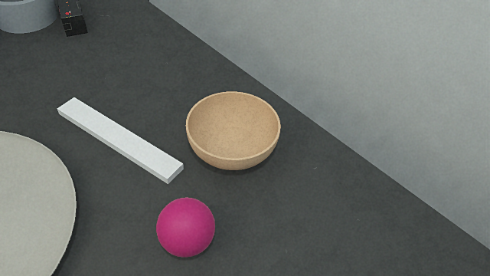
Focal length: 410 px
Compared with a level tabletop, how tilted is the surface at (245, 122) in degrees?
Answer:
40 deg
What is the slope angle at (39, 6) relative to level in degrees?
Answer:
90 deg
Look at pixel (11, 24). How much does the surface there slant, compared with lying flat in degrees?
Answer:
90 deg
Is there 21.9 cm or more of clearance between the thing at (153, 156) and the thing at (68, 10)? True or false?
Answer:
false
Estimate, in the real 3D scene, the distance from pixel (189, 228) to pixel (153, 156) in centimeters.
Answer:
13.5 cm
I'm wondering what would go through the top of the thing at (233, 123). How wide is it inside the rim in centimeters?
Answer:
10.4 cm
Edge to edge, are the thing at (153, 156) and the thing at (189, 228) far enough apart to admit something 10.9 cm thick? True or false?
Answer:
false
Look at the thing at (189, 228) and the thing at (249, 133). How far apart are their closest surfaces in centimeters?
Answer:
5.1 cm
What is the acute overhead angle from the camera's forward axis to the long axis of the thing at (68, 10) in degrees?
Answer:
26 deg
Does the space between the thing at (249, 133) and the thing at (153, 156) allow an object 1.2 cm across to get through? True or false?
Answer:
true
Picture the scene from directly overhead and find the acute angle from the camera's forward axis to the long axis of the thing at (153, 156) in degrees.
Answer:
59 deg
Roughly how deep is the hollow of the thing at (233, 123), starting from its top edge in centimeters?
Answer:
3.9 cm
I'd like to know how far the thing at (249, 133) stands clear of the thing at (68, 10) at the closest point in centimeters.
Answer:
27.3 cm
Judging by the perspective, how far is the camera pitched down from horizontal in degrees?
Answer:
48 deg
